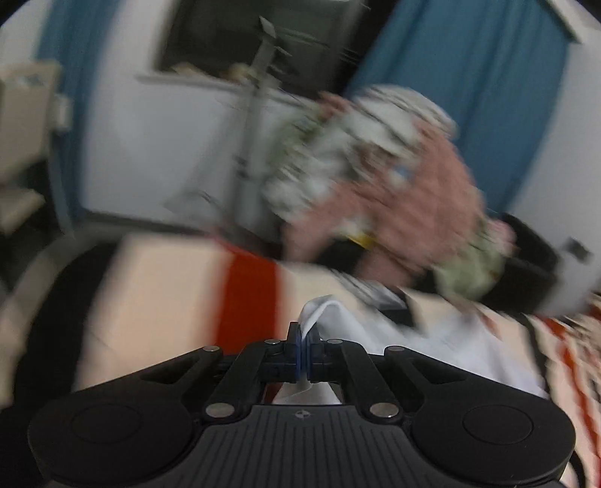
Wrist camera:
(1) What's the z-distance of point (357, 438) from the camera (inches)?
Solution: 2.0 inches
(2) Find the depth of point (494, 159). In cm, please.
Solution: 141.5 centimetres
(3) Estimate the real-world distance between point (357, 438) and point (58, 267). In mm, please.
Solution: 324 millimetres
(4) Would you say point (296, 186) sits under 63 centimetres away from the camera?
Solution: no
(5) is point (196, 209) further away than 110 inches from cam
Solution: no
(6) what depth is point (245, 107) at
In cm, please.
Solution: 100.7 centimetres
